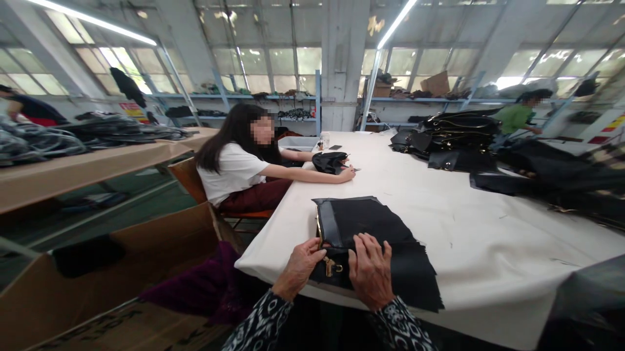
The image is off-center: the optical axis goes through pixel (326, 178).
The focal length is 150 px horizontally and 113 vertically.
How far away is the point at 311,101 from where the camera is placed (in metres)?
3.404

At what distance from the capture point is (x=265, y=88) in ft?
10.908

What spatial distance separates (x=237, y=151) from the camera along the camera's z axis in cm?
67.3

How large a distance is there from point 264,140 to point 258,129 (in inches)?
2.55

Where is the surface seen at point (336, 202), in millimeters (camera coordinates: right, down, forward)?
(33, 106, 504)

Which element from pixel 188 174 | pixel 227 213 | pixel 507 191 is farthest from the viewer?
pixel 227 213

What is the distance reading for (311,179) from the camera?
2.221ft

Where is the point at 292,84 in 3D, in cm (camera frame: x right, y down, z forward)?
(-74.4, -272.7, 331.0)

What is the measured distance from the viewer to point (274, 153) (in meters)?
0.855

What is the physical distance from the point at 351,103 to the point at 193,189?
11.199 ft

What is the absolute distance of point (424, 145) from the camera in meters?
1.030

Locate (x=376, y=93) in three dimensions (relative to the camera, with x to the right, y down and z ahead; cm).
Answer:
(96.0, -215.4, 287.9)

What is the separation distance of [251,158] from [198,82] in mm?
4116

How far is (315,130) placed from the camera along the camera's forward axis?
3.460m

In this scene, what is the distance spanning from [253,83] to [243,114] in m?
3.779

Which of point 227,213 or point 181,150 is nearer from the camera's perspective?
point 227,213

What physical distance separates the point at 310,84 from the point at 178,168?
368.8 centimetres

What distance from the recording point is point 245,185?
81.9 centimetres

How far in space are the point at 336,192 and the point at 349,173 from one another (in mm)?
141

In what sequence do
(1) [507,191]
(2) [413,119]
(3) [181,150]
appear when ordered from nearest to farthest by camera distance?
1. (1) [507,191]
2. (3) [181,150]
3. (2) [413,119]

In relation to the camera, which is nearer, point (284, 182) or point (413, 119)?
point (284, 182)

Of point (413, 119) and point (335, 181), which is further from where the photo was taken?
point (413, 119)

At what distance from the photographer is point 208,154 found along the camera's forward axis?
26.40 inches
